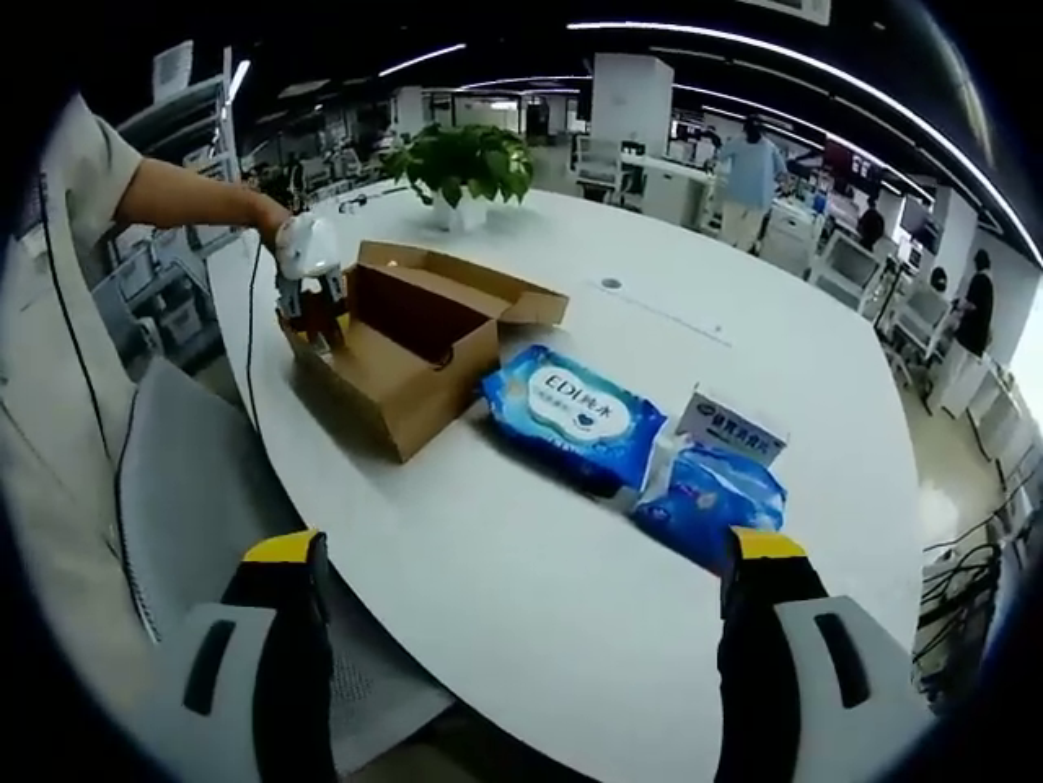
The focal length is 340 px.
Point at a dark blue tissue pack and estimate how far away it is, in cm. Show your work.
Pixel: (584, 424)
Opposite edges: (489, 376), (648, 462)
Span in pixels = √((648 - 489)² + (462 - 376)²) = 181 px
True span ≈ 17.5 cm
Distance from the camera = focal length × true span / span in pixels = 340 × 17.5 / 181 = 32.9 cm
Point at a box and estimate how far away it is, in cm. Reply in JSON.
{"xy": [429, 310], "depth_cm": 41.3}
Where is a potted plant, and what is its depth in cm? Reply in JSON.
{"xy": [458, 170], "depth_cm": 66.9}
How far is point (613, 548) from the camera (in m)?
0.265
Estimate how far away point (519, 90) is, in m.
4.436
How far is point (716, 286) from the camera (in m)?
0.636
